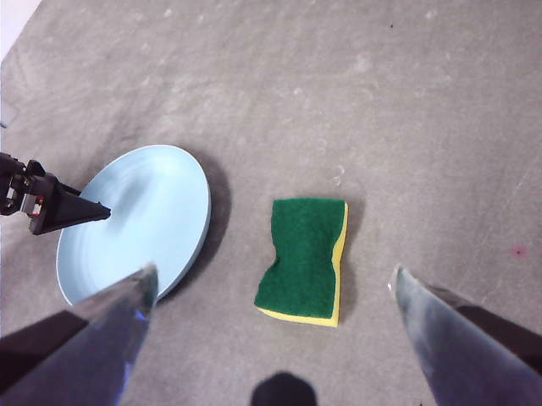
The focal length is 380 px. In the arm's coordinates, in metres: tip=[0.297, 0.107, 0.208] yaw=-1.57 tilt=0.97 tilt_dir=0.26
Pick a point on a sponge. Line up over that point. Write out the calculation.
Sponge: at (300, 287)
Spot straight below the gripper: (367, 363)
Offset right in the image: about -0.041 m
Offset up in the image: about 0.053 m
Image right, in the arm's axes = (cos(yaw), sin(yaw)) = (cos(-1.57), sin(-1.57)) = (0.001, -1.000)
Image up, in the arm's axes = (-sin(yaw), cos(yaw)) = (1.000, 0.001)
Move = offset right * image right + offset up * image up = -0.041 * (0.001, -1.000) + 0.053 * (1.000, 0.001) = (0.053, 0.041) m
New position = tip + move = (0.297, 0.107) + (0.053, 0.041) = (0.350, 0.148) m
Length of the move = sqrt(0.053^2 + 0.041^2) = 0.067 m
Lined up already (within 0.02 m)? 0.067 >= 0.02, so no
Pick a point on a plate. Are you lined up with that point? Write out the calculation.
Plate: at (153, 188)
Spot straight below the gripper: (367, 363)
Offset right in the image: about -0.227 m
Offset up in the image: about 0.203 m
Image right, in the arm's axes = (cos(yaw), sin(yaw)) = (cos(-1.57), sin(-1.57)) = (0.001, -1.000)
Image up, in the arm's axes = (-sin(yaw), cos(yaw)) = (1.000, 0.001)
Move = offset right * image right + offset up * image up = -0.227 * (0.001, -1.000) + 0.203 * (1.000, 0.001) = (0.203, 0.227) m
New position = tip + move = (0.297, 0.107) + (0.203, 0.227) = (0.500, 0.334) m
Length of the move = sqrt(0.203^2 + 0.227^2) = 0.305 m
Lined up (within 0.02 m)? 0.305 >= 0.02, so no
